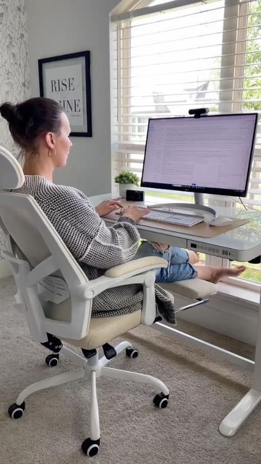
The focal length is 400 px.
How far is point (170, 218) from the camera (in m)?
1.69
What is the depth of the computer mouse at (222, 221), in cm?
163.7
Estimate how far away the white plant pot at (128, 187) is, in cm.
223.8
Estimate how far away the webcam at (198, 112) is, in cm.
180.9
